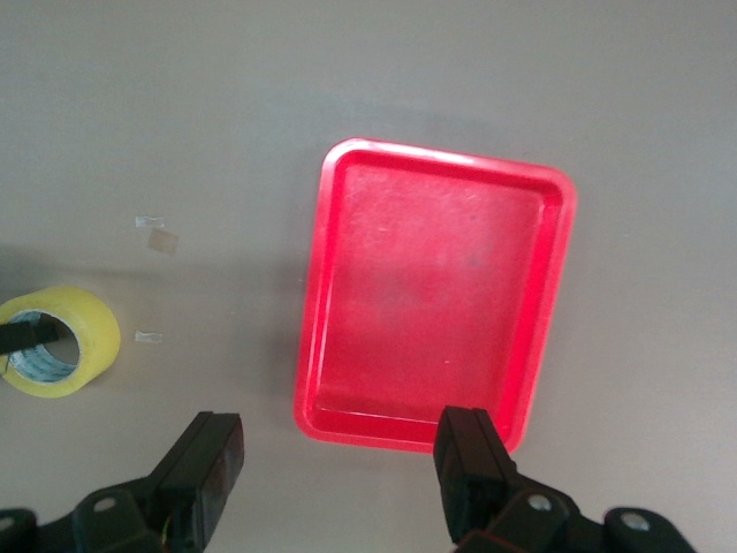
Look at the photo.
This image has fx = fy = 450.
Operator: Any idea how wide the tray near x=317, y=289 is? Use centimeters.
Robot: Looks like 27 centimeters.
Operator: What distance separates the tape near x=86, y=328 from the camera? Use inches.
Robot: Looks like 18 inches.
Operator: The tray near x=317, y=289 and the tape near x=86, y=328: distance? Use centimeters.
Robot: Approximately 24 centimeters.
